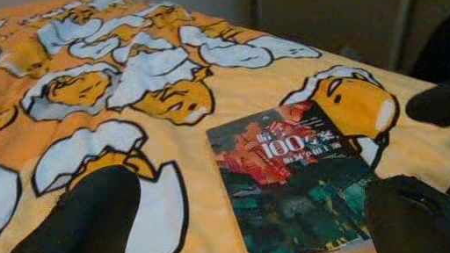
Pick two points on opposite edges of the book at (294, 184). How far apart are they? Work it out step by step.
Actual size ≈ 13.6 cm
Endpoints: (232, 206), (363, 161)
Apparent size = sqrt((363 - 232)^2 + (206 - 161)^2) = 139 px
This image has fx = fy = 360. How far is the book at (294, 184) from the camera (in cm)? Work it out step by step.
Depth = focal length * actual size / apparent size = 360 * 13.6 / 139 = 35.2 cm
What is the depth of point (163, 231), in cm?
31.7
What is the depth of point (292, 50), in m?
0.595
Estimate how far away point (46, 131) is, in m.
0.474
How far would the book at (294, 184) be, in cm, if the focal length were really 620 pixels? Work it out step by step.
Depth = focal length * actual size / apparent size = 620 * 13.6 / 139 = 60.7 cm
